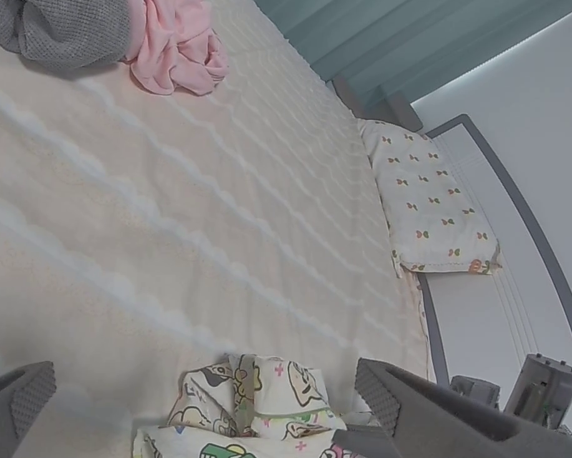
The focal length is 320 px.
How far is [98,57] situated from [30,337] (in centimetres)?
22.3

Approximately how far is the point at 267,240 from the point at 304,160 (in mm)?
281

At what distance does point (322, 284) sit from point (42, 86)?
417mm

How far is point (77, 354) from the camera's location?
16.0cm

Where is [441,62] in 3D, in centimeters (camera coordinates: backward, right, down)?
(-151.9, 83.7, -82.4)

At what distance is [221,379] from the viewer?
9.42 inches

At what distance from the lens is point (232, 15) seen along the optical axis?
2.238 ft

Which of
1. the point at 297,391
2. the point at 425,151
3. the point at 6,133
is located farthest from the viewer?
the point at 425,151

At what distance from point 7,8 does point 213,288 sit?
0.289 m

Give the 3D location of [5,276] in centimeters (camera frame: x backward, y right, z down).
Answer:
(-13.6, -15.3, 3.0)

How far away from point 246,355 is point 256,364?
0.100 ft

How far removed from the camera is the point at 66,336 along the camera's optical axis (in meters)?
0.157

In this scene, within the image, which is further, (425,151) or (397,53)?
(397,53)

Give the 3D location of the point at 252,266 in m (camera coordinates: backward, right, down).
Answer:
(-0.343, -0.035, 0.040)

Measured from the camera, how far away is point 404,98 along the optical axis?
1.650 metres

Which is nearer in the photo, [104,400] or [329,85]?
[104,400]

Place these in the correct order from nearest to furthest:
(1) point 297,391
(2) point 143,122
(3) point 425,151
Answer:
(1) point 297,391 → (2) point 143,122 → (3) point 425,151

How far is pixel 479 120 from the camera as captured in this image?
4.452 feet

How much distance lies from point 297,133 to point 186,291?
48.0 cm

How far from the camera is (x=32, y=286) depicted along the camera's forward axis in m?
0.148

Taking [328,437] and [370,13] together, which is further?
[370,13]

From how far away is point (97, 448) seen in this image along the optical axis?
5.81 inches

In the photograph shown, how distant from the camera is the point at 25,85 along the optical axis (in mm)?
178
